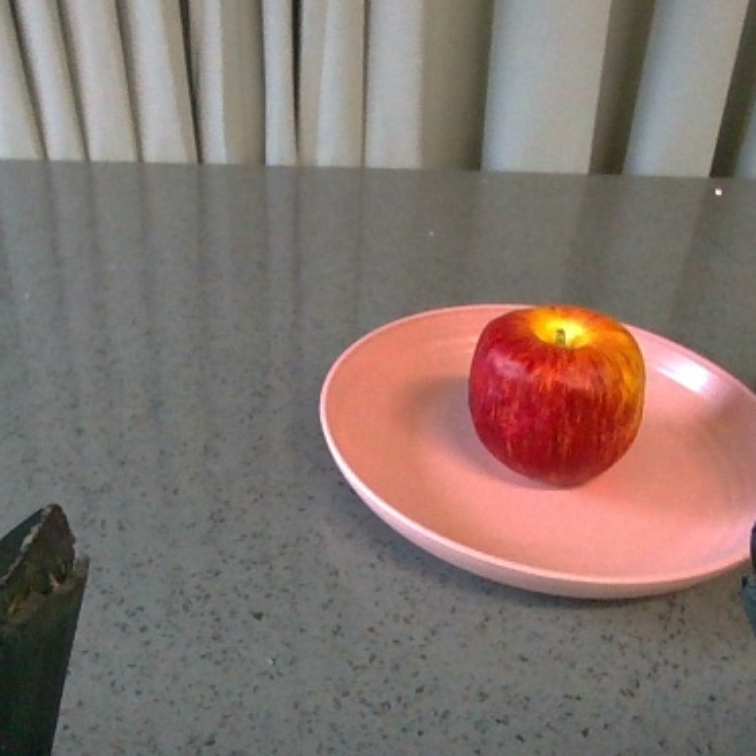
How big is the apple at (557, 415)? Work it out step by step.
True size ≈ 7.3 cm
Edge pixels: (557, 307), (557, 485)
Apparent size = 485 - 307 = 178 px
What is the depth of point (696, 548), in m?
0.30
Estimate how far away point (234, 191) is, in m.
0.67
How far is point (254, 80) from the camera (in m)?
0.70
